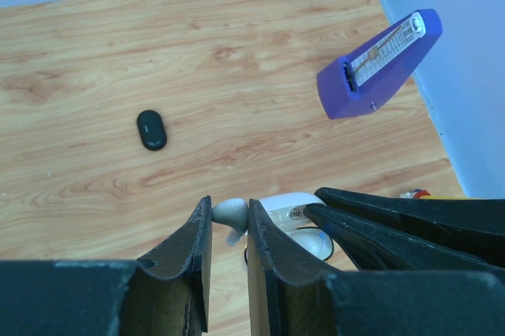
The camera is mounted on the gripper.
How far back from the lens is the purple metronome?
[1] 23 cm [2] 33 cm [3] 47 cm
-> 3
how long is the purple metronome
[1] 20 cm [2] 4 cm [3] 9 cm [4] 45 cm
-> 1
